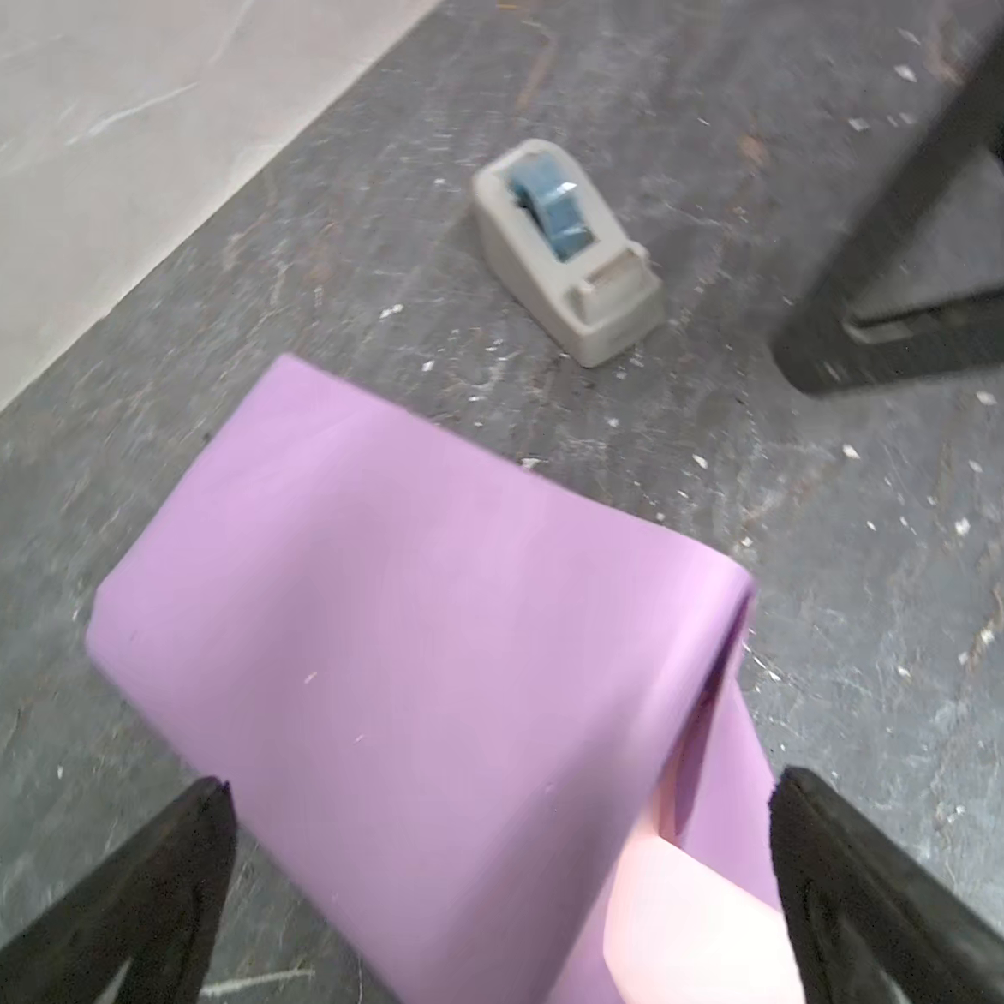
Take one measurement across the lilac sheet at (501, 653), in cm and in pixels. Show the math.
Actual size ≈ 14.1 cm
Edge pixels: (275, 858), (647, 523)
Size in the image = √((647 - 275)² + (858 - 523)²) = 501 px
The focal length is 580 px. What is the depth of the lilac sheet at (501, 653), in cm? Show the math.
Depth = focal length · actual size / size in the image = 580 · 14.1 / 501 = 16.3 cm
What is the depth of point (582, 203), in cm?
29.8
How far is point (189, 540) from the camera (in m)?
0.21
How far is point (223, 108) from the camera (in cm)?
45.5
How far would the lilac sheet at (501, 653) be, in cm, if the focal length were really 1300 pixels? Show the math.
Depth = focal length · actual size / size in the image = 1300 · 14.1 / 501 = 36.6 cm
